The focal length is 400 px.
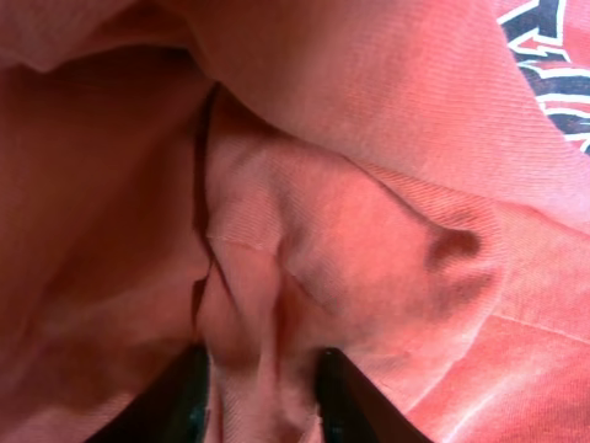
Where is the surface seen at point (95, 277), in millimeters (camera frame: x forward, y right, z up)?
(79, -41, -11)

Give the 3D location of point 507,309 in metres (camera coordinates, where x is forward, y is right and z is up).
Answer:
(0.111, 0.057, -0.024)

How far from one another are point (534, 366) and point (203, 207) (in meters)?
0.102

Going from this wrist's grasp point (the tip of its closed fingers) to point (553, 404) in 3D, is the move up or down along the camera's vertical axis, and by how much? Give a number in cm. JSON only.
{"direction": "down", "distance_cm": 1.9}

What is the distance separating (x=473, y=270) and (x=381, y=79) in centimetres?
4.8

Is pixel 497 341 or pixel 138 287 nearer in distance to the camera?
pixel 138 287

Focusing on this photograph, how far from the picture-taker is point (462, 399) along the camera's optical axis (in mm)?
108

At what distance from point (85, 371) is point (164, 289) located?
0.080 feet

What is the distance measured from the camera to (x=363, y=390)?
0.231 feet

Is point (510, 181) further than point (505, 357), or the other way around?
point (505, 357)

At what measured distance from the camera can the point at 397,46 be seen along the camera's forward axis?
0.062 metres

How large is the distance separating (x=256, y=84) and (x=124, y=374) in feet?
0.218

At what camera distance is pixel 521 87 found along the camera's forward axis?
0.066 m

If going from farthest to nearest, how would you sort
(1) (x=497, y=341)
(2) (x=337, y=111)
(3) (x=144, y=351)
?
(1) (x=497, y=341) > (3) (x=144, y=351) > (2) (x=337, y=111)

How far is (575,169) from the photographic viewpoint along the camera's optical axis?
0.259ft

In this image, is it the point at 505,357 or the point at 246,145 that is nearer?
the point at 246,145

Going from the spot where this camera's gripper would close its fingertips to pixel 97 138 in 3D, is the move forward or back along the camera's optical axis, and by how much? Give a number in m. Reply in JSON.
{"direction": "back", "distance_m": 0.017}

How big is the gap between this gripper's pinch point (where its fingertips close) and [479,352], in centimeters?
5.9

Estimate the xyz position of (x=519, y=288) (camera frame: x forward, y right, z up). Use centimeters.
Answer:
(11.0, 6.0, -1.8)

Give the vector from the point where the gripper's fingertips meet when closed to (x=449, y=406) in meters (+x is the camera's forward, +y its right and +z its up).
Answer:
(0.013, 0.048, -0.015)

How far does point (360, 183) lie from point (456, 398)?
66 mm

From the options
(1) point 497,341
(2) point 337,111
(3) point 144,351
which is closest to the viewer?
(2) point 337,111

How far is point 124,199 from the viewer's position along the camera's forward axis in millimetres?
81

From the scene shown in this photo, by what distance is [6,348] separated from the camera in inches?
3.01

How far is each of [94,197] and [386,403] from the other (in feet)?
0.220

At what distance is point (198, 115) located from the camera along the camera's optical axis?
0.082 meters

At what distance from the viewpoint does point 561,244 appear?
0.111 meters
